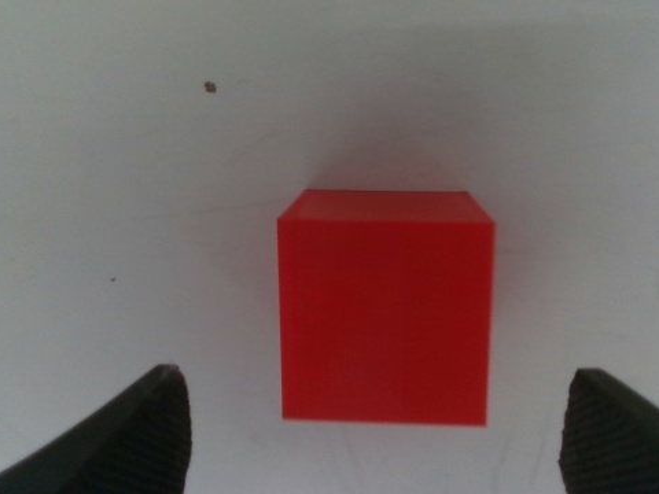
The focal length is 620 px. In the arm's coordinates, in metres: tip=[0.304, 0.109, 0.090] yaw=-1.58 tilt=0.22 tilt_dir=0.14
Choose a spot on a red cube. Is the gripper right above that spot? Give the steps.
Red cube: pixel (385, 305)
Where the gripper would land: (373, 385)
Offset right in the image ≈ 0.002 m
Offset up in the image ≈ 0.018 m
Image right, in the arm's axes = (cos(yaw), sin(yaw)) = (cos(-1.58), sin(-1.58)) = (-0.009, -1.000)
Image up, in the arm's axes = (-sin(yaw), cos(yaw)) = (1.000, -0.009)
Move = offset right × image right + offset up × image up = 0.002 × (-0.009, -1.000) + 0.018 × (1.000, -0.009) = (0.018, -0.002) m
New position = tip + move = (0.304, 0.109) + (0.018, -0.002) = (0.322, 0.107) m
Length of the move = √(0.018² + (-0.002)²) = 0.018 m
Lined up (within 0.02 m)? 0.018 < 0.02, so yes
